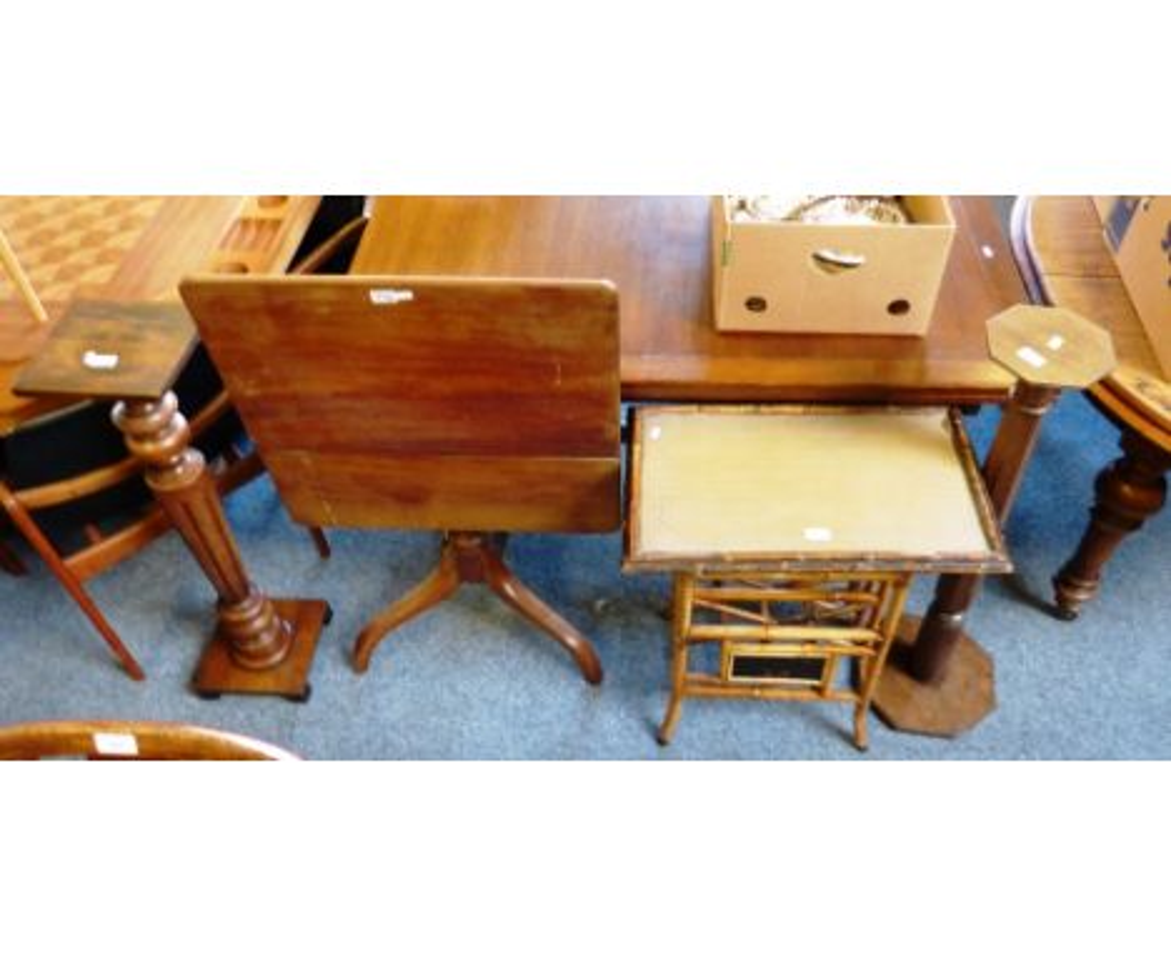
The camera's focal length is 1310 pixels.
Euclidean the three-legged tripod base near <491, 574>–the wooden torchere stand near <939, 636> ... 1.0 m.
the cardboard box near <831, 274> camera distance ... 2.4 m.
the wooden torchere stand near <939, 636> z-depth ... 2.8 m.
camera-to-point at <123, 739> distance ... 1.9 m.
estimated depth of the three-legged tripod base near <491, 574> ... 3.0 m.
